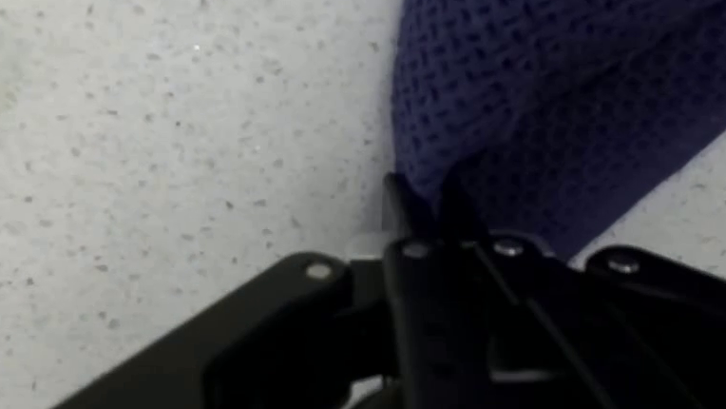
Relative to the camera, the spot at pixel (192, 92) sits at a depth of 16.9 cm.
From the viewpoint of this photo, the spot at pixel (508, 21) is 15.2 cm away.
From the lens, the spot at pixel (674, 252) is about 20.5 cm away.
